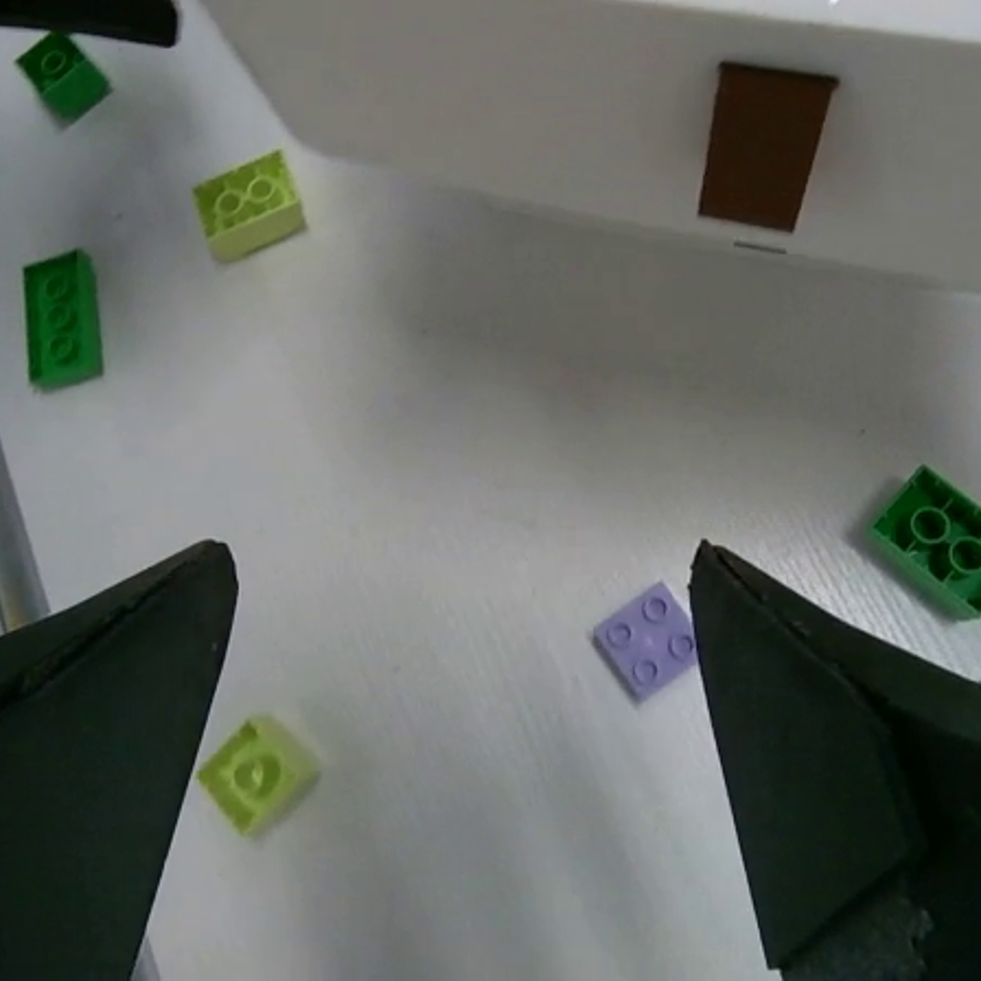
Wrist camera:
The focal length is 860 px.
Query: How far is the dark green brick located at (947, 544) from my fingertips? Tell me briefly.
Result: I'd put it at 22.9 centimetres.
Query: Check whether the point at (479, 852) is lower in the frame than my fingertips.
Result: Yes.
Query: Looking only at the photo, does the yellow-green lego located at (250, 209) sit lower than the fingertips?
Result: No.
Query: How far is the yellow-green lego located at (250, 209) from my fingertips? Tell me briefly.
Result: I'd put it at 30.3 centimetres.
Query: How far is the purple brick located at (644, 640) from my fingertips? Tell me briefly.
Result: I'd put it at 17.9 centimetres.
